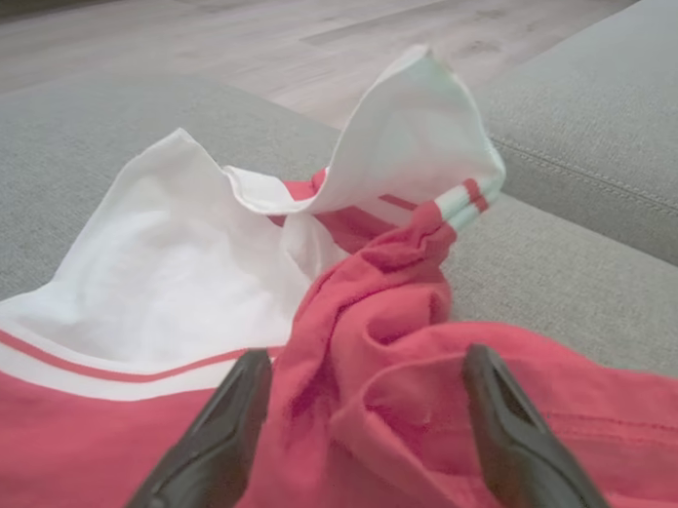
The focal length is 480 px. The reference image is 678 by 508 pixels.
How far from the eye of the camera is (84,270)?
18.5 centimetres

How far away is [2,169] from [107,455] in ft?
0.762

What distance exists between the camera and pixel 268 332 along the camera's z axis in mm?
167

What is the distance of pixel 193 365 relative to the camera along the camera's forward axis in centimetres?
15.7

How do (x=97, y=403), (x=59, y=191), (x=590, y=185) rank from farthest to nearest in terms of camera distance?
(x=590, y=185) > (x=59, y=191) > (x=97, y=403)

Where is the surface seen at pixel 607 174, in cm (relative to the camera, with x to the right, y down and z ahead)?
(23.0, -6.9, 41.5)

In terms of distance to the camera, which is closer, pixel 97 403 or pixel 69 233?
pixel 97 403

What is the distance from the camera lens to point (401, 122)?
146 mm

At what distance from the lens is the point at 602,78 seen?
0.519 meters

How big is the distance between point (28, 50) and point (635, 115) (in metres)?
1.709

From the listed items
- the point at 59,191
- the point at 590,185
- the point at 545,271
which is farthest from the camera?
the point at 590,185

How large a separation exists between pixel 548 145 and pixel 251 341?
1.235ft

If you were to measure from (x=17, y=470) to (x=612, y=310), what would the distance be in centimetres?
23.4

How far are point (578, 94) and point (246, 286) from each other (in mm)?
442

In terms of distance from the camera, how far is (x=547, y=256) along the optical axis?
250 mm

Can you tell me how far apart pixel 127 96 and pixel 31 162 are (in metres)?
0.126

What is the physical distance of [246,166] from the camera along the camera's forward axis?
0.302 metres

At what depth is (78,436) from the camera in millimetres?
134

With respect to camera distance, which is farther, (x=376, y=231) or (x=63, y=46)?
(x=63, y=46)

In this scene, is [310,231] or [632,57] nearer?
[310,231]

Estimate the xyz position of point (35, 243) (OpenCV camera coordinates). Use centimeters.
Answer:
(-14.1, -0.4, 23.0)

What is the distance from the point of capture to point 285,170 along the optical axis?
0.304 m

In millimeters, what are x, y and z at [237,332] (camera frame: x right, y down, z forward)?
(-36, 28, 168)
